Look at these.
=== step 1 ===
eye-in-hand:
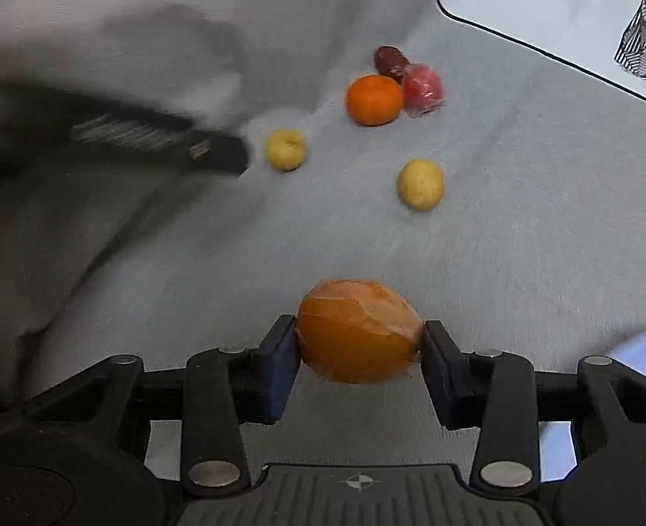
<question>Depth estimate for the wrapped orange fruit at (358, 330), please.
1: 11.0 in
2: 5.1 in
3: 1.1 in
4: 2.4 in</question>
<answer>2</answer>
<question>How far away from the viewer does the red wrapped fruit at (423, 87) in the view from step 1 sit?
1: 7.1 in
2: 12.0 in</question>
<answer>2</answer>
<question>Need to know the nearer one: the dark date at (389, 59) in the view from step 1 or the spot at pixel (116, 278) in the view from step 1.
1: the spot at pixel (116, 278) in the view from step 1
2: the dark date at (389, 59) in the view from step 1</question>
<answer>1</answer>
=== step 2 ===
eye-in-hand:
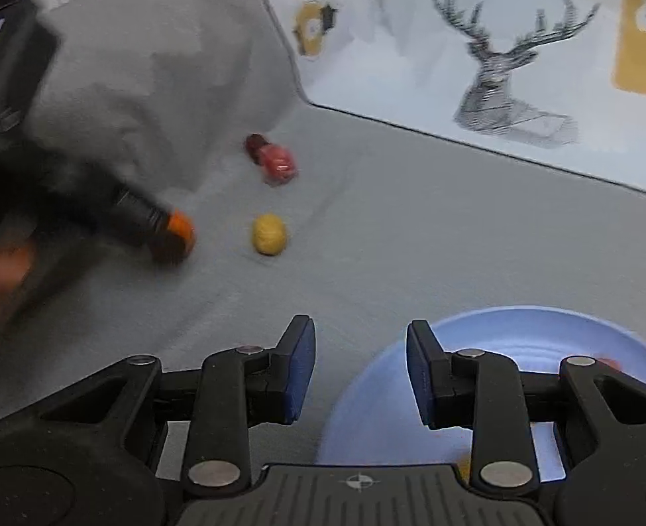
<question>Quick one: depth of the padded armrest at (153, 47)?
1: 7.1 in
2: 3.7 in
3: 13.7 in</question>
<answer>3</answer>
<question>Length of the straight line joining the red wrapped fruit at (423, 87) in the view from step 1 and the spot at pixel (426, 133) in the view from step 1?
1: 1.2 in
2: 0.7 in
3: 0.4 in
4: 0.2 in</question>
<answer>1</answer>
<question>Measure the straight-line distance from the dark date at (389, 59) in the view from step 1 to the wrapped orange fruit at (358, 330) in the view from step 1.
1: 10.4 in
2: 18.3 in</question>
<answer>1</answer>
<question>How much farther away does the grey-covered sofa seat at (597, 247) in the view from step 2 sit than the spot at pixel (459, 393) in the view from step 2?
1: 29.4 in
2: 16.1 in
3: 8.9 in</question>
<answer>3</answer>
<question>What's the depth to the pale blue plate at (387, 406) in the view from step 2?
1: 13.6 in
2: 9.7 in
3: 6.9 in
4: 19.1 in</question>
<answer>2</answer>
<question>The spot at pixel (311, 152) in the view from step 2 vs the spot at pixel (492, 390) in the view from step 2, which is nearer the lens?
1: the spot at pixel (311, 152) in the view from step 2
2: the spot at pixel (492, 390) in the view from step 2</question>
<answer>2</answer>
